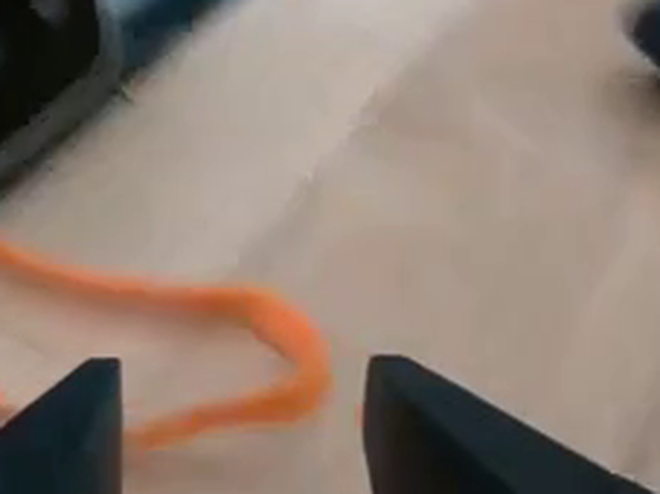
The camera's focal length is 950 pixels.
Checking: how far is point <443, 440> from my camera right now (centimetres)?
8.6 cm
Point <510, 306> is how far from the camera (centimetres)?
15.6 cm
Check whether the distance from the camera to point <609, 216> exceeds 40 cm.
no
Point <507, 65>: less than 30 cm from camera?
yes
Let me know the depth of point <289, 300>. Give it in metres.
0.154 m
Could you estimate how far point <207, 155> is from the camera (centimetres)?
17.7 cm
